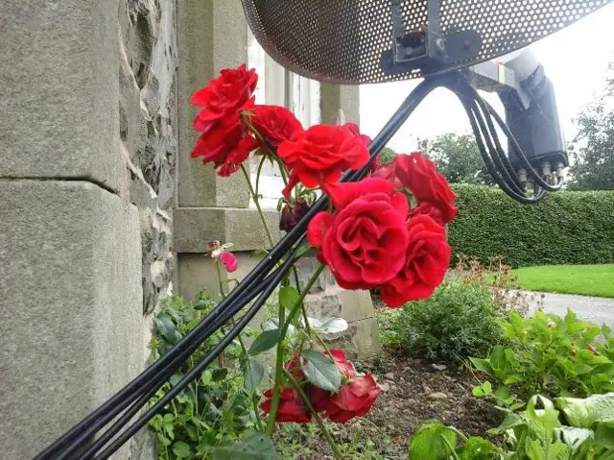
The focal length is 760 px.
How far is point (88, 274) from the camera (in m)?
0.542
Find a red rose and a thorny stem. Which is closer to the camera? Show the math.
Red rose: at (362, 232), depth ≈ 52.5 cm
Thorny stem: at (280, 353), depth ≈ 65.3 cm
Comparison: 52.5 < 65.3
Closer to the camera: red rose
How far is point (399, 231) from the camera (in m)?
0.523
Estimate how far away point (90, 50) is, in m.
0.546
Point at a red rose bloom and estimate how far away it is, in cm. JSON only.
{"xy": [224, 119], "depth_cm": 60.5}
